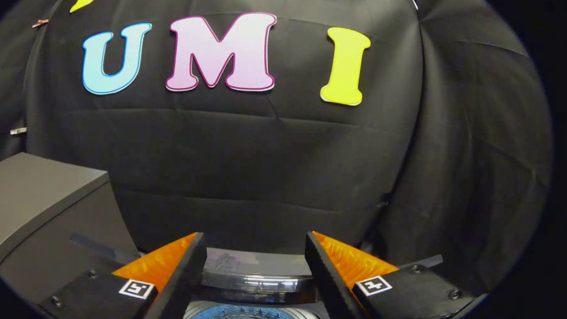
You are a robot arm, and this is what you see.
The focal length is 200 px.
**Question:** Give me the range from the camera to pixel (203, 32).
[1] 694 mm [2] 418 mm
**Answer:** [2]

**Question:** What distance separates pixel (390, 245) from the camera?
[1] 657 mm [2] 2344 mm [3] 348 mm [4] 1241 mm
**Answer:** [1]

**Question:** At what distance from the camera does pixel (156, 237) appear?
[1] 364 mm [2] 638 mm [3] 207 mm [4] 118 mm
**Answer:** [2]

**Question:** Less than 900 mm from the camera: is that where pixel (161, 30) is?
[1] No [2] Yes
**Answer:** [2]

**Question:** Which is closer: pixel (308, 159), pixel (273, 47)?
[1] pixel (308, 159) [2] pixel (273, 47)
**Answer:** [2]

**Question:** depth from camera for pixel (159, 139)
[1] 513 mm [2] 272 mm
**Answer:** [1]

